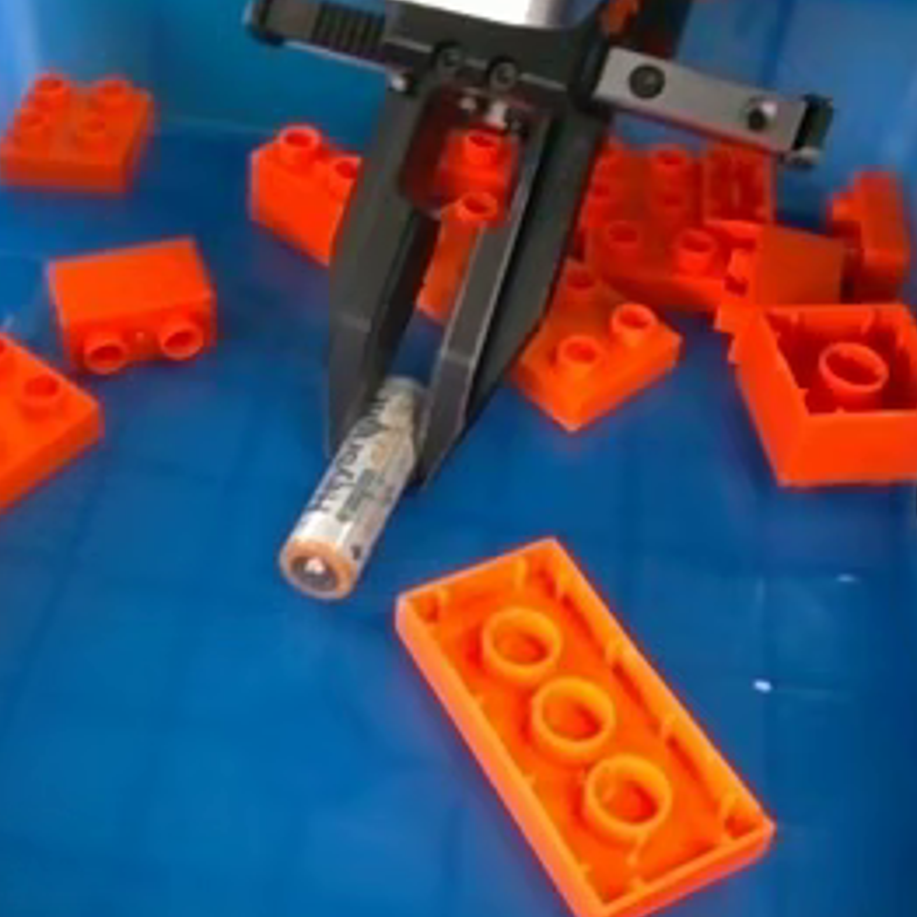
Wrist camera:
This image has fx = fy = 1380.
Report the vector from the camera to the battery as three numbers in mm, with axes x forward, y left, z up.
(223, 1, -25)

